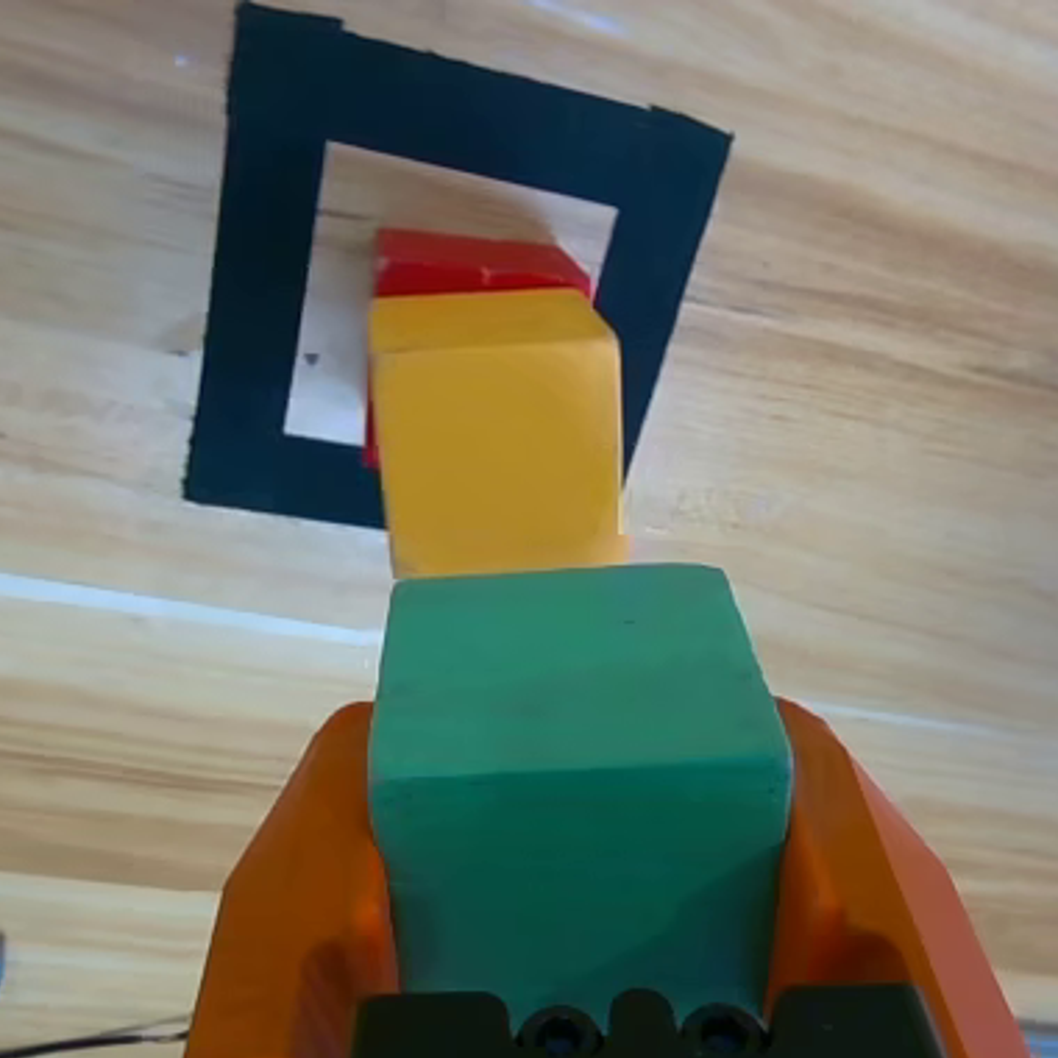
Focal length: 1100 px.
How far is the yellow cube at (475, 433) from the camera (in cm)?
17.3
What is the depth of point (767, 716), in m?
0.11
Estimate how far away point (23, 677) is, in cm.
27.4
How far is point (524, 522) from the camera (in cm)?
18.0
